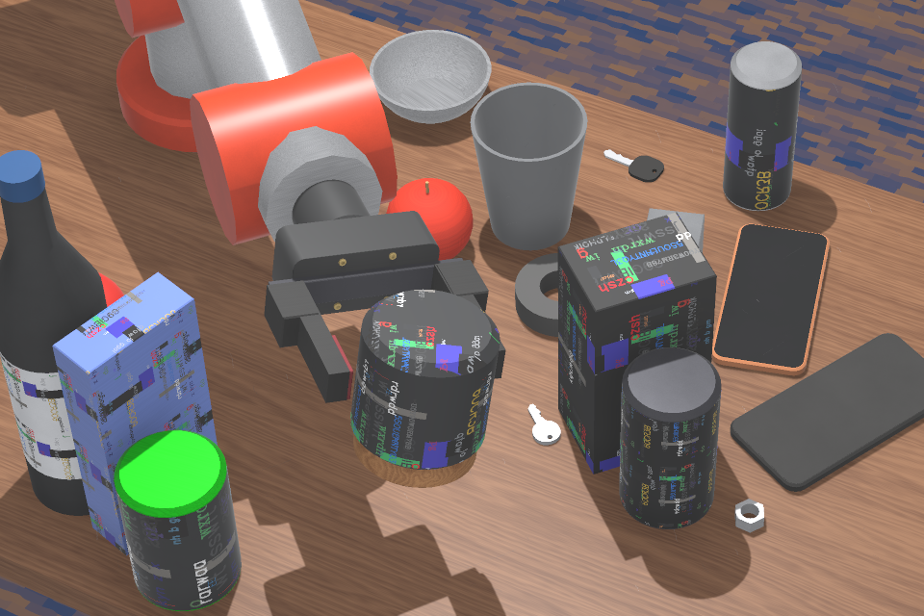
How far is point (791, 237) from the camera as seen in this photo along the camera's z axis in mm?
1905

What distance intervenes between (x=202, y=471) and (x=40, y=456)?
14.3 cm

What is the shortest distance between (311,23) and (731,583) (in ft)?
2.205

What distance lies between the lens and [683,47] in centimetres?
320.5

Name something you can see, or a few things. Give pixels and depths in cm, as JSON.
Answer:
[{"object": "can", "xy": [178, 520], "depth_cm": 161.5}, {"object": "key", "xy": [639, 166], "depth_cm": 197.2}]

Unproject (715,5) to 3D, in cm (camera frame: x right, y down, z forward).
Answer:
(33.1, -39.5, 326.1)

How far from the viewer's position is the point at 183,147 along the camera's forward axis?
78.55 inches

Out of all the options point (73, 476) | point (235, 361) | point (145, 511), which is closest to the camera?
point (145, 511)

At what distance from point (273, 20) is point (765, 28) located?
1.610m

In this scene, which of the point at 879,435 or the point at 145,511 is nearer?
the point at 145,511

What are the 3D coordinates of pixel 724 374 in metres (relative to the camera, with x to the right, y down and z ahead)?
(0.191, 0.049, 1.822)

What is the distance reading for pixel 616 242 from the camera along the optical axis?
168.2 centimetres

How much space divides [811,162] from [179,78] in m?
1.253

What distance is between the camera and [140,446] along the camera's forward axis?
164.8 centimetres

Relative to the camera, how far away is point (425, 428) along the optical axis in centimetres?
148.6

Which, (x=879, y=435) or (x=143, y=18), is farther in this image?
(x=143, y=18)

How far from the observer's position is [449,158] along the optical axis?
198.9 cm

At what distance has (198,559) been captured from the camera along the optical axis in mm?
1650
